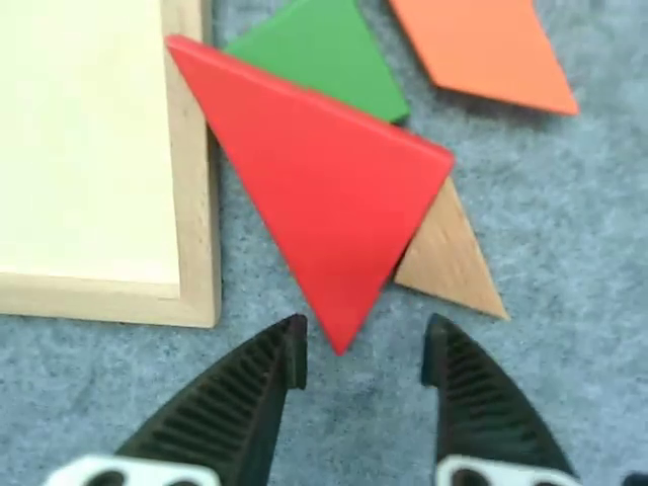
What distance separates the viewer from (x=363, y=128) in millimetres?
106

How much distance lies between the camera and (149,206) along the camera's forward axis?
12.9 centimetres

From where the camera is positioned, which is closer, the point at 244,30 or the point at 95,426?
the point at 244,30

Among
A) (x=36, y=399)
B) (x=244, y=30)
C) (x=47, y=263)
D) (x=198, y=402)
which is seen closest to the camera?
(x=198, y=402)

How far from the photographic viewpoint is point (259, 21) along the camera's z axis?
114mm

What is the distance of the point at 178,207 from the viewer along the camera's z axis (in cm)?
12.3

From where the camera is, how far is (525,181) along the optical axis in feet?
0.412

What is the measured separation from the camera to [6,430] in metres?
0.166

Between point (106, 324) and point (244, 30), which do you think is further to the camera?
point (106, 324)

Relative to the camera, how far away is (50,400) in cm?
16.0

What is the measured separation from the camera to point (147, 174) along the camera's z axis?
0.412ft

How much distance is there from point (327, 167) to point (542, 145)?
0.059 metres

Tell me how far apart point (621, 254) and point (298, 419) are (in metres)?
0.114

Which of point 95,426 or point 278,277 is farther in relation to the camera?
point 95,426

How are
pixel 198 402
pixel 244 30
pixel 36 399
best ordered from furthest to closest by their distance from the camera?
pixel 36 399, pixel 244 30, pixel 198 402

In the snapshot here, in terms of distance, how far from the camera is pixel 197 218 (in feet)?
0.406

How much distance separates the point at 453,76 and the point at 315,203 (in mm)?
44

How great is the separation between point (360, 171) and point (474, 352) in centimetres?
5.0

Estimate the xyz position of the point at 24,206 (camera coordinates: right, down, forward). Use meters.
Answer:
(-0.088, -0.011, 0.131)

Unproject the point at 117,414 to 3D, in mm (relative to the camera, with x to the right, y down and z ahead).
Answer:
(-76, 60, 161)

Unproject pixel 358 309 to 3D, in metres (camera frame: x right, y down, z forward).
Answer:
(0.007, 0.019, 0.130)

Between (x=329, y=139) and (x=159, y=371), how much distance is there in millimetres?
100

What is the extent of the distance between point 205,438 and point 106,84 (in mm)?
91
